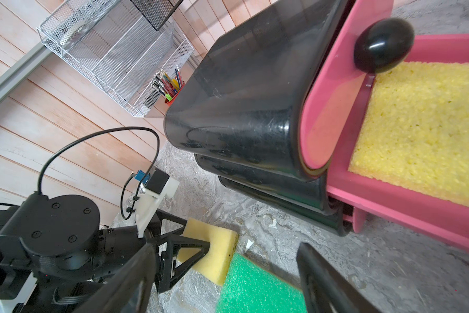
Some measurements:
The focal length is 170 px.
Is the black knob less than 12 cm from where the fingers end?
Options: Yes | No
No
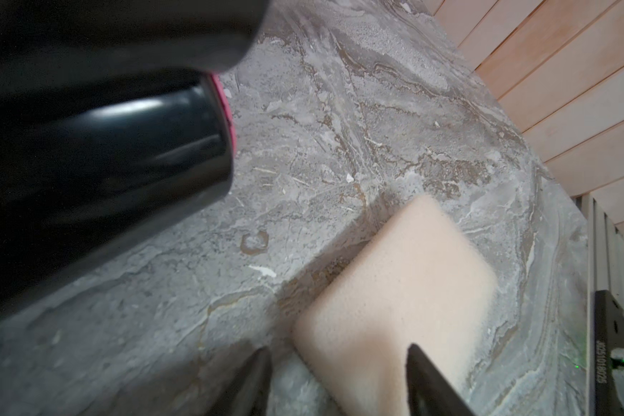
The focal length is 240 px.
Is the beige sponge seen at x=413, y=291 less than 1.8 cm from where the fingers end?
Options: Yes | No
No
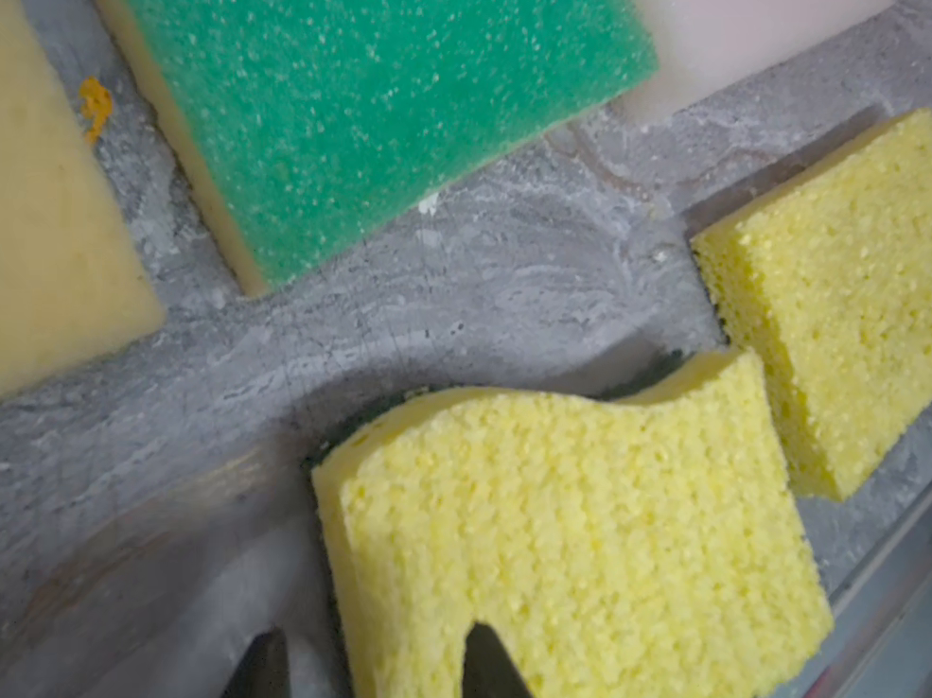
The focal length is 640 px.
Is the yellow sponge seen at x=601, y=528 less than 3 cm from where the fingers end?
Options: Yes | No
No
